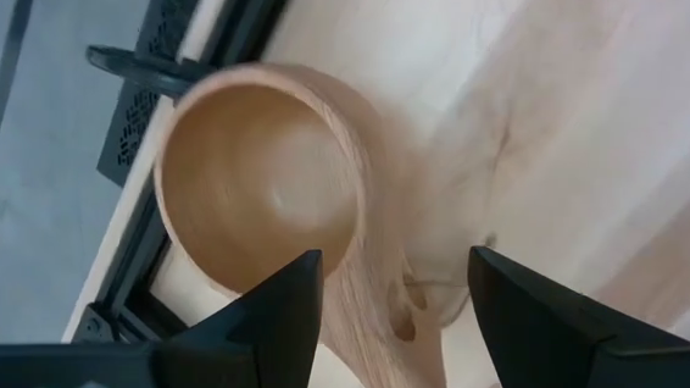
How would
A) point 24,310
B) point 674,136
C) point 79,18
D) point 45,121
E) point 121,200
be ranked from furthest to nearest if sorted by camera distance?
1. point 24,310
2. point 45,121
3. point 79,18
4. point 121,200
5. point 674,136

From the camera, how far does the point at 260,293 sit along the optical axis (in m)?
0.077

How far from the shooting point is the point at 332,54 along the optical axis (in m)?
0.193

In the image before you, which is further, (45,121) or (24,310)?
(24,310)

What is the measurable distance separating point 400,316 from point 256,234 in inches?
3.15

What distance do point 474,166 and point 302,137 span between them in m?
0.086

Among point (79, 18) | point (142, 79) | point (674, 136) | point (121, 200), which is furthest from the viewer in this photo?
point (79, 18)

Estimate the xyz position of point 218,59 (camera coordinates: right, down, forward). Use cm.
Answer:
(-6.3, -6.7, 19.9)

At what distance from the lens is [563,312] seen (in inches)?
2.59

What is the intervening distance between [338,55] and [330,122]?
7.4cm

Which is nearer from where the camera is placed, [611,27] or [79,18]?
[611,27]

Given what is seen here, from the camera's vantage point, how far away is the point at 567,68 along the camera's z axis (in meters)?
0.161

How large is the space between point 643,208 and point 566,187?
0.031 meters

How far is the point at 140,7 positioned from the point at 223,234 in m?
1.402

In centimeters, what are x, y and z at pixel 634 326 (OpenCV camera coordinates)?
(4.6, 2.1, 6.1)

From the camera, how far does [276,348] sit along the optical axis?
0.066 m

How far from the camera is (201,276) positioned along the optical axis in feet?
0.527

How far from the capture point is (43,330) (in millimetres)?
1767

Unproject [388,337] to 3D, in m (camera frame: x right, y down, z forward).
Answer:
(0.016, 0.051, 0.141)

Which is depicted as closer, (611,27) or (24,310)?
(611,27)

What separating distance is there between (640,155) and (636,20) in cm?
5.3

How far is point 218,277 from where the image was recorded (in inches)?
6.34

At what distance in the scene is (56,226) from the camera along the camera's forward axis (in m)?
1.616
